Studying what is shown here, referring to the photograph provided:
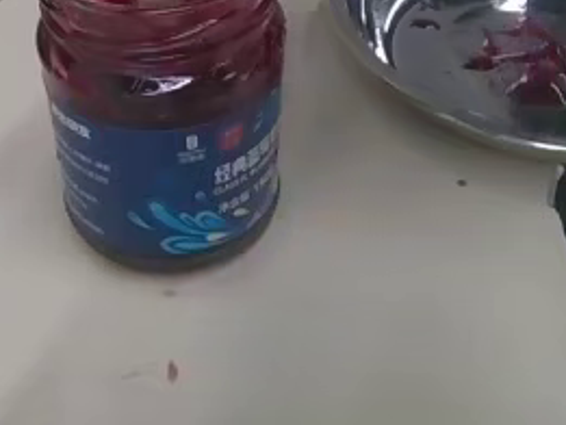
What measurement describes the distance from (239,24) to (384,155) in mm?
91

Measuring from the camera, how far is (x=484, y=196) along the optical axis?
9.66 inches

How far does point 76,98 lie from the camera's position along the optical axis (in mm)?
181

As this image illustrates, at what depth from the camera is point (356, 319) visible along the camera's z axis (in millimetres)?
216

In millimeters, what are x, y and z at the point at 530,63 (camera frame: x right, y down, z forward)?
(80, -49, 283)

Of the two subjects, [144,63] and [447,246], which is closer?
[144,63]

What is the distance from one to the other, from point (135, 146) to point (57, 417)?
6.4 cm

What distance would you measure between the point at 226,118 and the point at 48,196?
0.250 ft

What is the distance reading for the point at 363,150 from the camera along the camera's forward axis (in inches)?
10.07

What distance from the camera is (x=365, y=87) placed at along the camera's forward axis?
0.903ft

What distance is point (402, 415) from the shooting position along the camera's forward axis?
0.20 metres

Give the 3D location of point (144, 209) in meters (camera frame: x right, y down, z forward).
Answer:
(-0.033, -0.001, 0.200)

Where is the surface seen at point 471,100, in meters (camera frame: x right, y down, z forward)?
(0.058, -0.035, 0.270)

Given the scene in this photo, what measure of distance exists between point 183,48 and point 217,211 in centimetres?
4.8

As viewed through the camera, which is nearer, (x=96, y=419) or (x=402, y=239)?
(x=96, y=419)

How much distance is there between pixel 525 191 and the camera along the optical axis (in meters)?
0.25

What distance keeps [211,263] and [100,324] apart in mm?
33

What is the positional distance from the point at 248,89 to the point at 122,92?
0.03 m

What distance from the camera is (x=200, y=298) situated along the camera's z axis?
21.8 centimetres

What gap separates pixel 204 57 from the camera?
175 mm

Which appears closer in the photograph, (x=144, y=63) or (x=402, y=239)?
(x=144, y=63)
